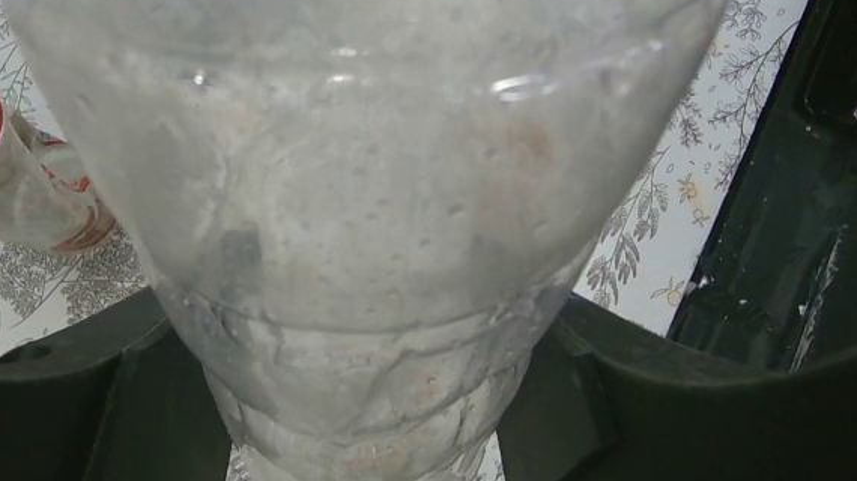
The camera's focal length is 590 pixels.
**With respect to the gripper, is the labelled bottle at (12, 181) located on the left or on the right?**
left

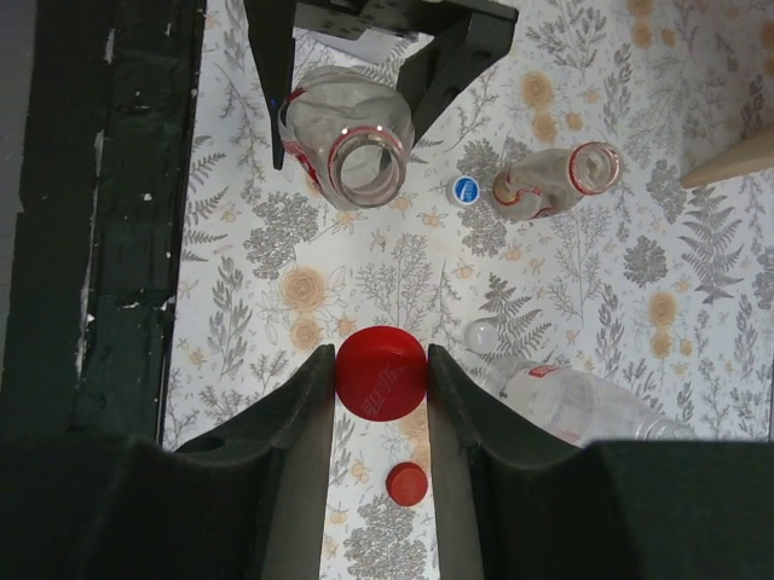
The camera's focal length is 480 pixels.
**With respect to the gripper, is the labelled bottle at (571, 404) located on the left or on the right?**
right

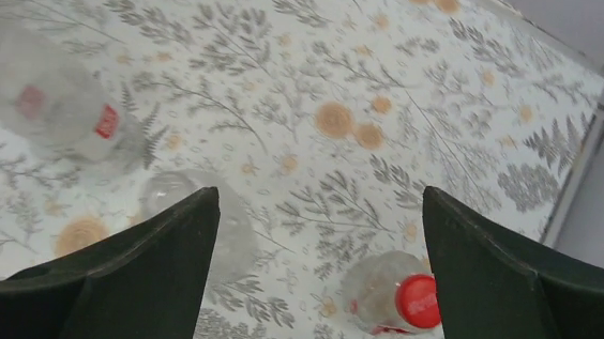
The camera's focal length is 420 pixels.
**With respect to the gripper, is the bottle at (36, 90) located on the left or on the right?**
left

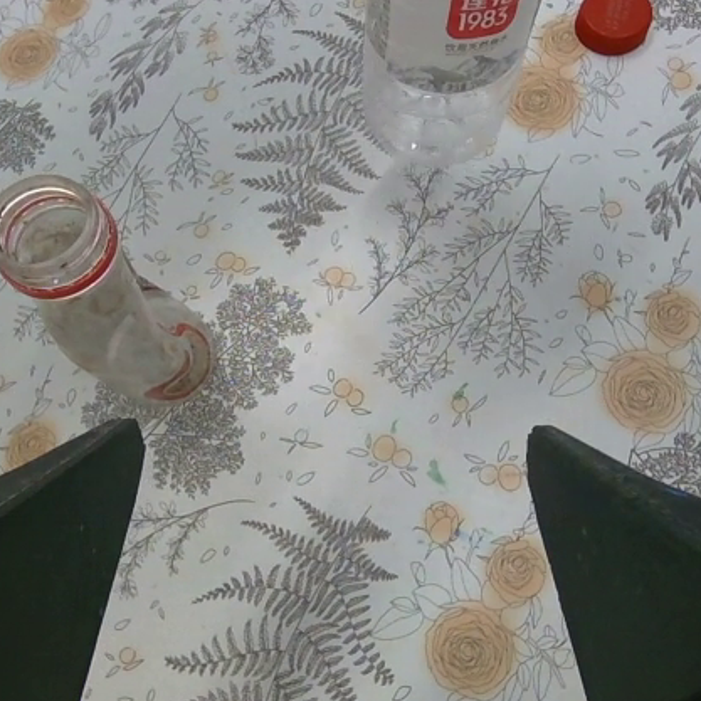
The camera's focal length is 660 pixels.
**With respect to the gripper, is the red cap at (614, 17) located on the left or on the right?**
right

